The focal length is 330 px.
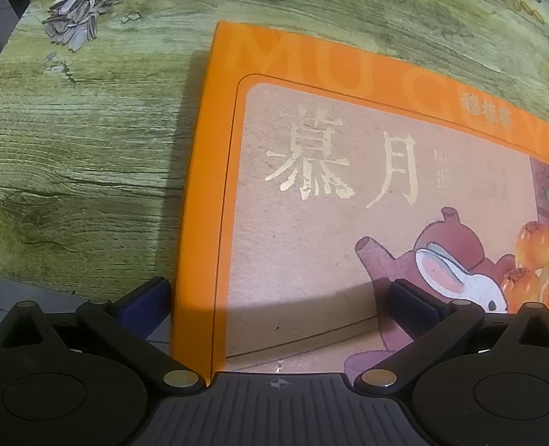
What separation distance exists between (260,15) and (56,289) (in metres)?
0.226

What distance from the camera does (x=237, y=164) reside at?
5.67 inches

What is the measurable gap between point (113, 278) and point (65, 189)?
2.27 inches

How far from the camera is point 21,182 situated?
6.14 inches

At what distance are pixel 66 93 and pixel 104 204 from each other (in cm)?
8.1

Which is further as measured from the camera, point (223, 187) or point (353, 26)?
point (353, 26)

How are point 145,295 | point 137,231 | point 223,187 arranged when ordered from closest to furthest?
point 145,295 < point 223,187 < point 137,231

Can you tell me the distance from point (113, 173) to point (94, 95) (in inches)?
2.20

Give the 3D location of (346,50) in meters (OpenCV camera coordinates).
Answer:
(0.041, -0.097, 0.170)

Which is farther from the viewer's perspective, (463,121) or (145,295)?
(463,121)

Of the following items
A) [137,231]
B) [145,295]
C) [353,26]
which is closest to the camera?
[145,295]

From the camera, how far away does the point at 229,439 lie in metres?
0.047

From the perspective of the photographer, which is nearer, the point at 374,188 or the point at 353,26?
the point at 374,188

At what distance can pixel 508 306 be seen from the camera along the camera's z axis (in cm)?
16.2

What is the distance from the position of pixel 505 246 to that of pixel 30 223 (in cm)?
27.9

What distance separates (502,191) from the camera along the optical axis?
0.177m

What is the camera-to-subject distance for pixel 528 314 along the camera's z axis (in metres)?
0.073

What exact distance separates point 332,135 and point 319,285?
0.072 metres

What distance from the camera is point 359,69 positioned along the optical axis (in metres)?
0.169

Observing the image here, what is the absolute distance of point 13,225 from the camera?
150mm

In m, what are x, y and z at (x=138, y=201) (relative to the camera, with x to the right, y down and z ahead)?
(-0.073, -0.011, 0.170)

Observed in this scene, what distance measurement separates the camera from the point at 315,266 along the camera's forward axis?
0.144 metres

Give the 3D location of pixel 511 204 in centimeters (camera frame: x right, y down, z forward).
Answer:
(15.2, -0.9, 17.7)
